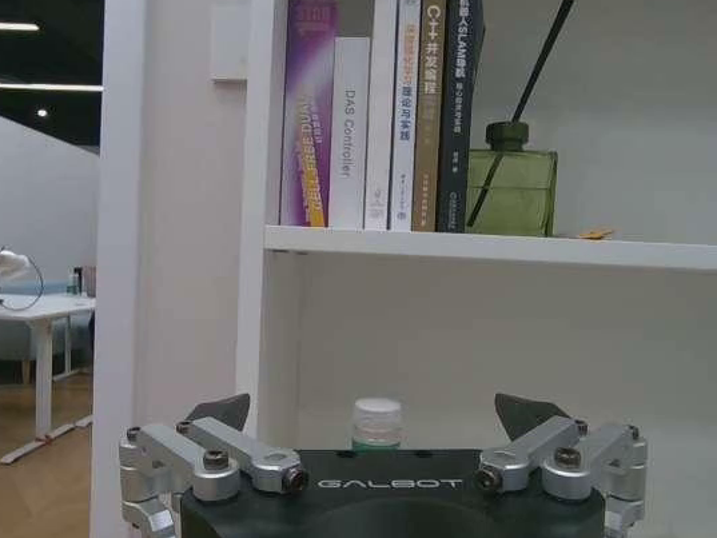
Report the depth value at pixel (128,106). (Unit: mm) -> About 637 mm from the camera.
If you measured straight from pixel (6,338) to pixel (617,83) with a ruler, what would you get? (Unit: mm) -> roughly 4141 mm
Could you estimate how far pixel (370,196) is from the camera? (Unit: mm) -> I'd say 451 mm.
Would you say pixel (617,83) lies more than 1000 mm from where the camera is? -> Nope.
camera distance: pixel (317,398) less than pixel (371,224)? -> Nope.
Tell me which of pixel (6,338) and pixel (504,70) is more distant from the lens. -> Pixel (6,338), it's more distant.
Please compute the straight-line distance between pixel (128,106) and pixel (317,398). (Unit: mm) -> It comes to 423 mm.
